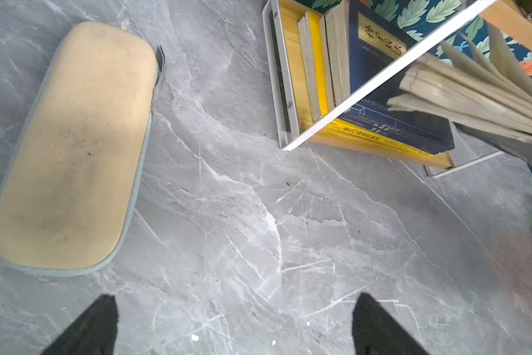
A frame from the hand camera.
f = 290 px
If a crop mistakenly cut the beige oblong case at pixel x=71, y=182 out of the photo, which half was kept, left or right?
Right.
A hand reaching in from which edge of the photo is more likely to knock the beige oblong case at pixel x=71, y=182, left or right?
Left.
